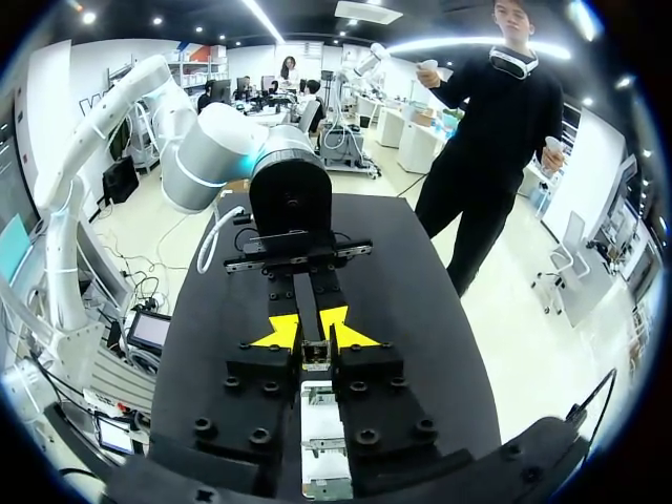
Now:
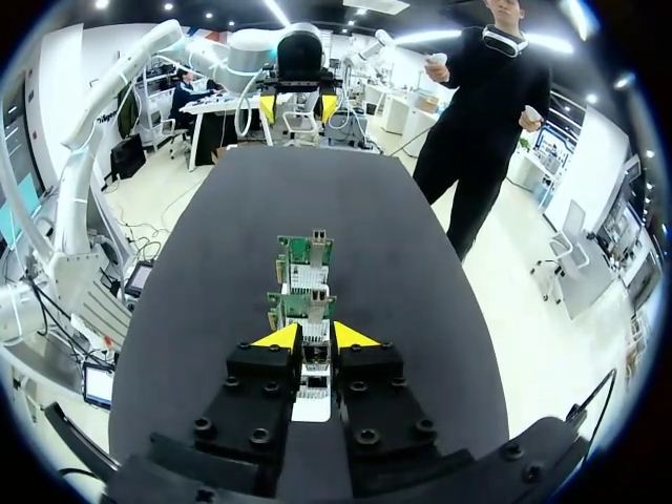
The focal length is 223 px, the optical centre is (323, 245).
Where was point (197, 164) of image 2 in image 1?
hidden
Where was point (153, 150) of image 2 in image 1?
[146, 172]
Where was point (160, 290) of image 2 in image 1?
[175, 386]
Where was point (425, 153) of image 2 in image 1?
[429, 186]
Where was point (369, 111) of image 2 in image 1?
[362, 124]
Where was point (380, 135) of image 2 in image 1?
[375, 150]
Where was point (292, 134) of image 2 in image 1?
hidden
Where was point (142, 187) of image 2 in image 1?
[136, 212]
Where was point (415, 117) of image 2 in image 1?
[411, 131]
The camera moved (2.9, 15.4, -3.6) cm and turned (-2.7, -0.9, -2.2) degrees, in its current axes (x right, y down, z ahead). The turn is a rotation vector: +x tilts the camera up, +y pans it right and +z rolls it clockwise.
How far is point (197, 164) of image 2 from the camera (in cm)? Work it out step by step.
Match in image 1: hidden, so can't triangulate
Depth ≈ 222.0 cm
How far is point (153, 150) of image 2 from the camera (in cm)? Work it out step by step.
Match in image 1: (146, 172)
Lens distortion: too large to triangulate
Depth ≈ 263.2 cm
